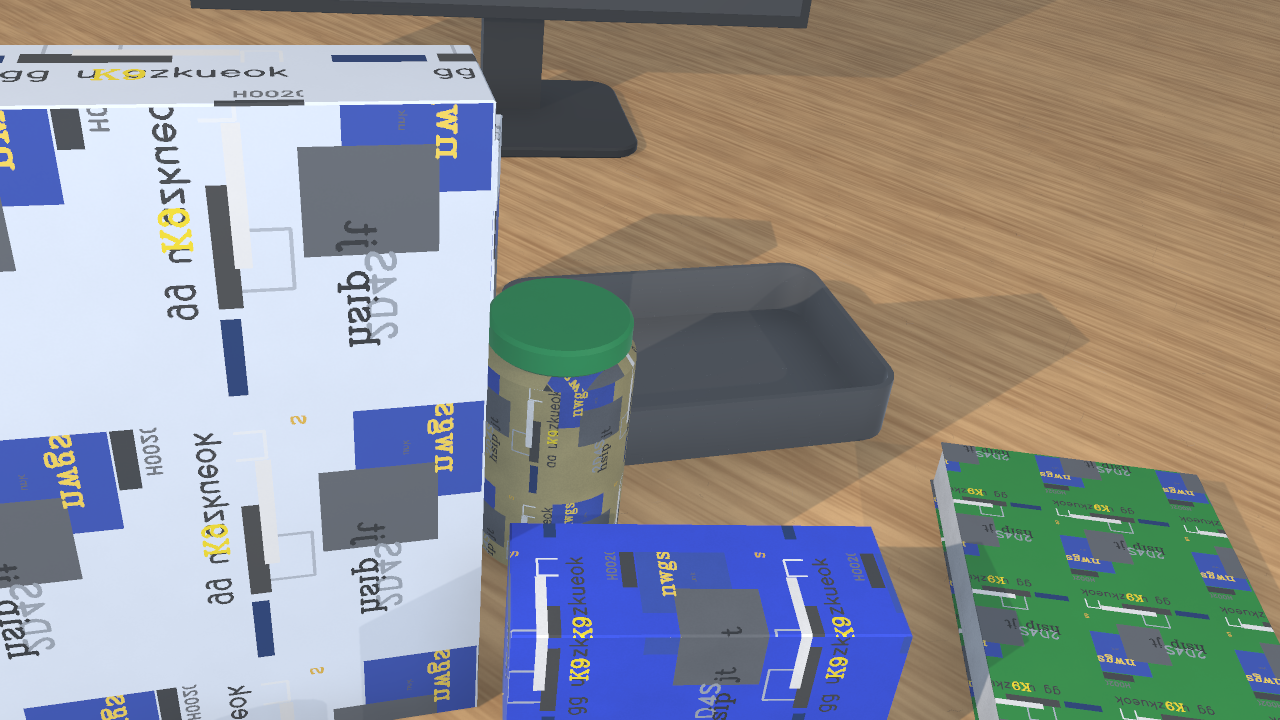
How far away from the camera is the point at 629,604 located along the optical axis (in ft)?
1.603

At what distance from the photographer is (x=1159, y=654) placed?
0.587m

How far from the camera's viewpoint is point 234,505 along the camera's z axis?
456 mm

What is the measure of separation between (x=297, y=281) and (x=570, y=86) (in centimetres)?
82.9

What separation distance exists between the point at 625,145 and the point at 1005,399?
1.440ft

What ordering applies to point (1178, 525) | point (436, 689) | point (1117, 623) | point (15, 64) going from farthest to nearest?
point (1178, 525) → point (1117, 623) → point (436, 689) → point (15, 64)

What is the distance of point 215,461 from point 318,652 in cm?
11.2

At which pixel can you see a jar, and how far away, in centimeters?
[556, 407], 56.7 centimeters

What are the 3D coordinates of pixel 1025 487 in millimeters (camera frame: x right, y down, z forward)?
(221, 73, 689)

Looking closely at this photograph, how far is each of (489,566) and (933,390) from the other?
0.347 metres

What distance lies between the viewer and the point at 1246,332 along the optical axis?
0.931 m

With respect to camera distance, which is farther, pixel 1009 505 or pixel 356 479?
pixel 1009 505

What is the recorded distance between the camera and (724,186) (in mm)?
1062

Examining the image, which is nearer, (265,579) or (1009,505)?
(265,579)

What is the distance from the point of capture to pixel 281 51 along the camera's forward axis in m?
0.413

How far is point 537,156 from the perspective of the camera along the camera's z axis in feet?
3.519

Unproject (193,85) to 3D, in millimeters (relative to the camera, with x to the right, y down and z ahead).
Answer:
(-142, -87, 381)

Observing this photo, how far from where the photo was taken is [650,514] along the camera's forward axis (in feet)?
2.242

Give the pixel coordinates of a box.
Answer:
(699, 623)
